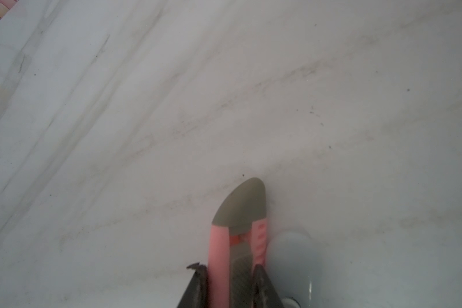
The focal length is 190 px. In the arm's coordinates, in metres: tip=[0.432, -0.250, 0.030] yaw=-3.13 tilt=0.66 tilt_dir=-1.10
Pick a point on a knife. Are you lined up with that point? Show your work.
Knife: pixel (239, 238)
Where the gripper would land if lowered vertically: (231, 277)
Gap right in the picture ≈ 0.005 m
Gap up in the picture ≈ 0.019 m
Picture right, in the arm's axes = (cos(yaw), sin(yaw)) = (cos(-3.13), sin(-3.13)) = (-1.000, -0.012)
Picture up, in the arm's axes = (-sin(yaw), cos(yaw)) = (0.012, -1.000)
Move = gap right × picture right + gap up × picture up = 0.005 × (-1.000, -0.012) + 0.019 × (0.012, -1.000) = (-0.005, -0.019) m
Goal = tip + move = (0.432, -0.250) + (-0.005, -0.019) = (0.427, -0.269) m
Distance to move = √((-0.005)² + (-0.019)²) = 0.01965 m
Lined up (within 0.02 m)? 0.01965 < 0.02, so yes
